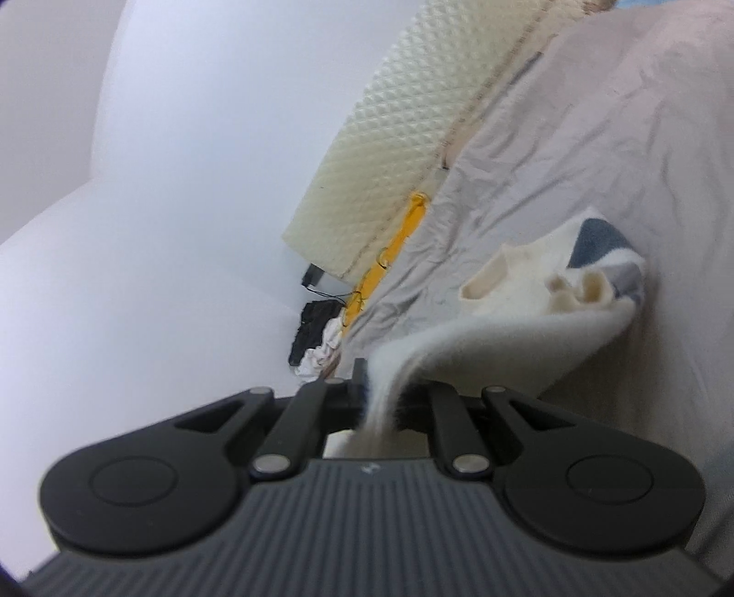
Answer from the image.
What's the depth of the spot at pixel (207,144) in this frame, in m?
Roughly 1.41m.

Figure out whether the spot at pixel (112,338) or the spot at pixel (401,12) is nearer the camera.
The spot at pixel (401,12).

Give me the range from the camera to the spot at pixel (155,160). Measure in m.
Roughly 1.38m.

